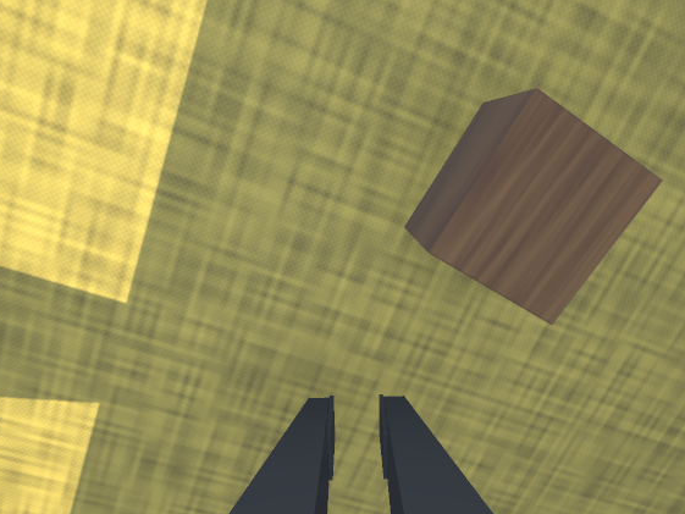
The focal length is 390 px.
ok so the spot at pixel x=514, y=421 and the block at x=530, y=202, which one is further away from the camera in this shot
Options: the spot at pixel x=514, y=421 | the block at x=530, y=202

the spot at pixel x=514, y=421

What's the spatial distance between the block at x=530, y=202 and the spot at pixel x=308, y=270?
Options: 60 mm | 114 mm

60 mm

Tell me if the spot at pixel x=629, y=372 is nearer to the camera than 210 mm.
Options: No | Yes

Yes

How far from the camera would you say the spot at pixel x=525, y=340 is?
Options: 175 mm | 120 mm

120 mm

i need the depth for the spot at pixel x=502, y=361
Options: 59 mm | 122 mm

122 mm

How much distance separates the camera from the spot at pixel x=308, y=270?
Options: 237 mm | 111 mm

111 mm

Determine the distance from the spot at pixel x=525, y=340 to the spot at pixel x=502, y=361.

10 mm.

Depth to the spot at pixel x=133, y=175, please.
Options: 102 mm | 49 mm

102 mm

